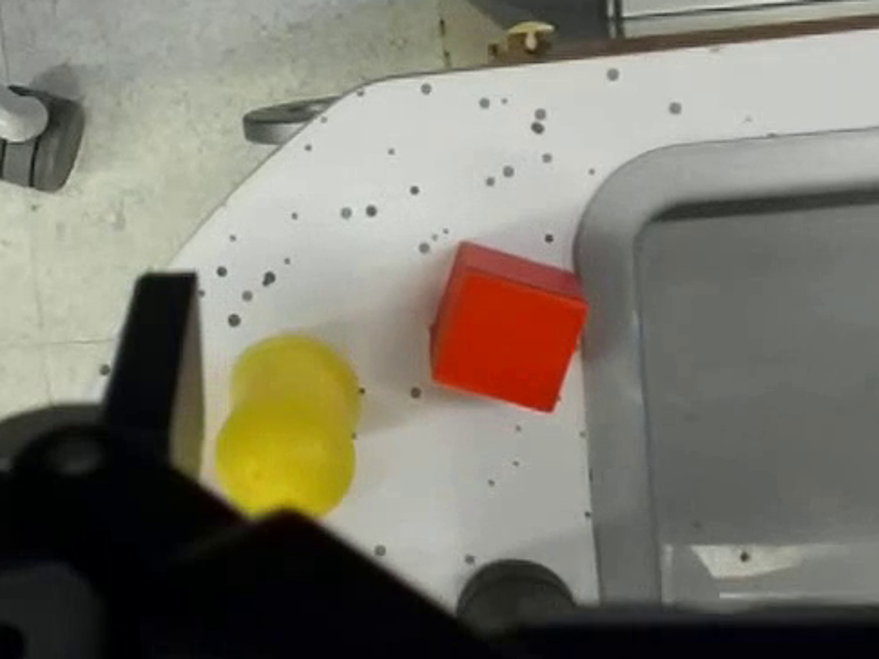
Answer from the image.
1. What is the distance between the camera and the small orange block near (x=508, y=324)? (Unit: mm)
~308 mm
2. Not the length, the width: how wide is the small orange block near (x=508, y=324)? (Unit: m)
~0.03 m
